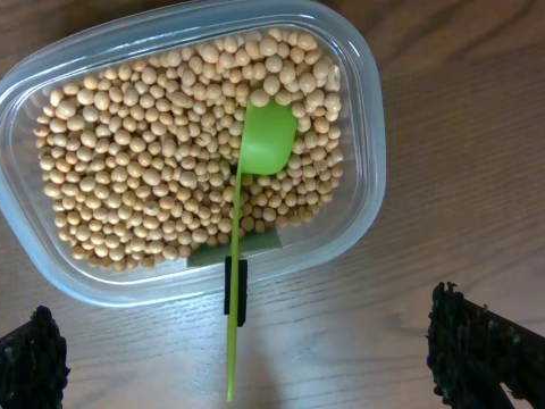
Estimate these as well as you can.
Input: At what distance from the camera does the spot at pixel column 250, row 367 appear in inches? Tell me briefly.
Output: Around 12.0 inches.
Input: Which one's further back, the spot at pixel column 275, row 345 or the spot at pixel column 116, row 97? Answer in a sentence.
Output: The spot at pixel column 275, row 345 is farther.
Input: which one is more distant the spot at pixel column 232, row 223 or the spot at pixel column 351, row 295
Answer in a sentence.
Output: It's the spot at pixel column 351, row 295.
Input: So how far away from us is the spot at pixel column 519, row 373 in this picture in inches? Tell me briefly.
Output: Looks like 2.8 inches.
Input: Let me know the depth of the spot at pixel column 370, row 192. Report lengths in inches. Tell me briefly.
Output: Roughly 6.5 inches.
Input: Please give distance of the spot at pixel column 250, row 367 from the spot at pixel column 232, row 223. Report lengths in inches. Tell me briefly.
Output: Roughly 6.9 inches.
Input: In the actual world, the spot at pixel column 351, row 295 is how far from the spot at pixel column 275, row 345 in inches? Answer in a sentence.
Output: I'd say 2.9 inches.
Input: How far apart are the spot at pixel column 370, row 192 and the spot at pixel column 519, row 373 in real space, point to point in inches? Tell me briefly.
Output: Looks like 4.0 inches.
